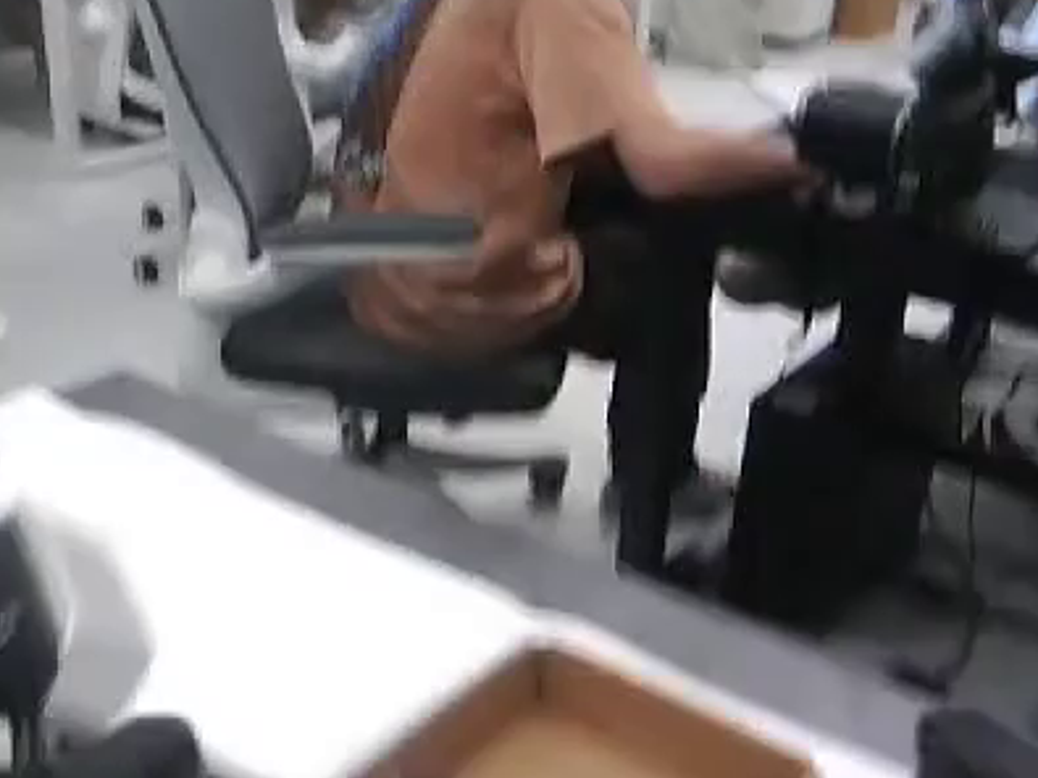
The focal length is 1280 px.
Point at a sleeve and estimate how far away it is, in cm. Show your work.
Pixel: (589, 80)
Opposite edges: (522, 76), (632, 39)
Span in the image = sqrt((632 - 522)^2 + (76 - 39)^2) = 116 px
Physical span: about 12.9 cm
Distance = focal length * physical span / span in the image = 1280 * 12.9 / 116 = 142.3 cm
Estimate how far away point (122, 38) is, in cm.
310.3
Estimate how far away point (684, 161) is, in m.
1.383
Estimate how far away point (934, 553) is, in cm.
210.4
